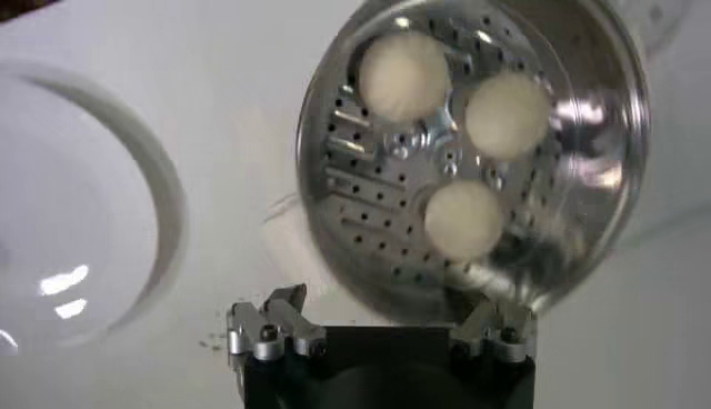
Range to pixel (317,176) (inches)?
It's about 12.1 inches away.
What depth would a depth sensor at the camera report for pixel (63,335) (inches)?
Its depth is about 18.3 inches.
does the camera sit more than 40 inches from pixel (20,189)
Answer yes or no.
no
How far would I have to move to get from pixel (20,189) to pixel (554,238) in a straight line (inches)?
Close to 23.4 inches.
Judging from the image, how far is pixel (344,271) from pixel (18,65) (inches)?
Estimated: 17.0 inches.
